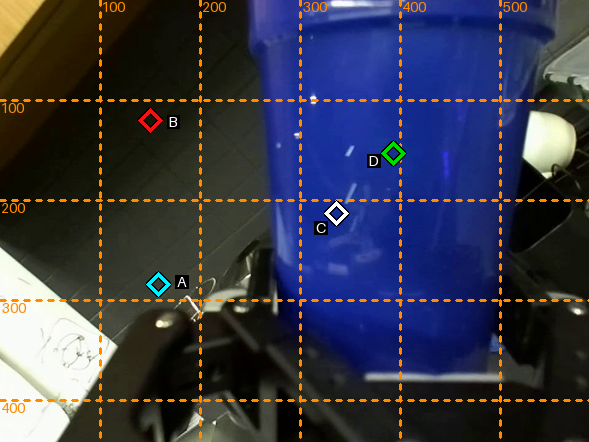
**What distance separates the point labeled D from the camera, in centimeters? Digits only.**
10.2

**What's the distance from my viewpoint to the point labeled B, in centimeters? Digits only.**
63.6

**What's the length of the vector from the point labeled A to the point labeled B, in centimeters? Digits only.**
25.7

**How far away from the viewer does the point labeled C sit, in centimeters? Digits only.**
11.1

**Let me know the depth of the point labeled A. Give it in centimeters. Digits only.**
71.8

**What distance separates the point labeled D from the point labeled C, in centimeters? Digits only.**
2.0

